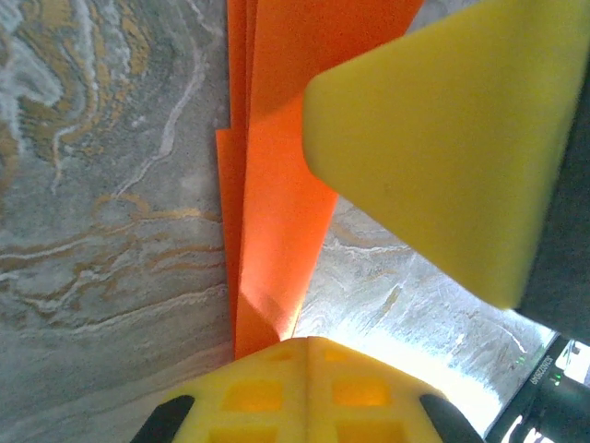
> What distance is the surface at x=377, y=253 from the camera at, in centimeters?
12 cm
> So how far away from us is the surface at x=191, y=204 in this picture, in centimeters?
7 cm
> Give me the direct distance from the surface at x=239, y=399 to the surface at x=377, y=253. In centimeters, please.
7 cm
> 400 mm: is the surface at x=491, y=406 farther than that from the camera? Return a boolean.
false
